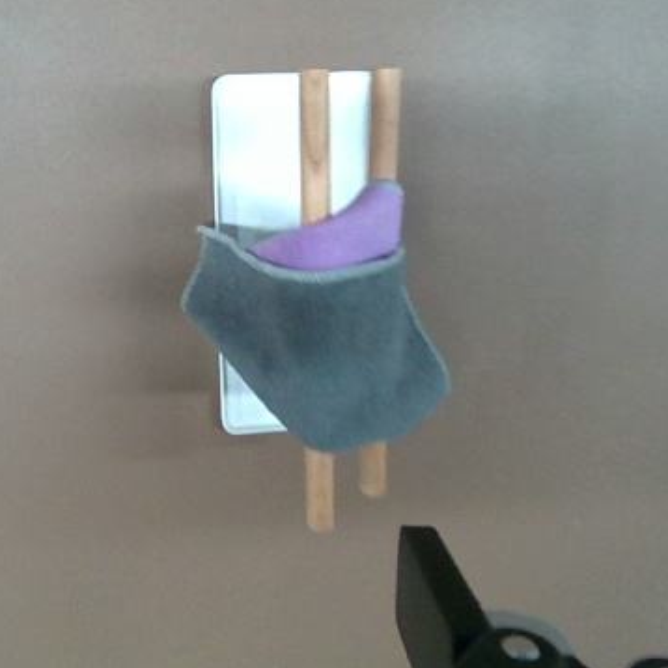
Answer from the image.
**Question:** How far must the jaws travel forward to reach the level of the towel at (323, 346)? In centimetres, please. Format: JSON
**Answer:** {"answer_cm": 19.7}

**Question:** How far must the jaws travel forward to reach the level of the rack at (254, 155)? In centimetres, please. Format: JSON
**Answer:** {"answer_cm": 31.2}

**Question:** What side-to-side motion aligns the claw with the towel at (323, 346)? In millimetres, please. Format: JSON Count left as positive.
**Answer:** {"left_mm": -55}

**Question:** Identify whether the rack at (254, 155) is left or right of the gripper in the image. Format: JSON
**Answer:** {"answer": "right"}

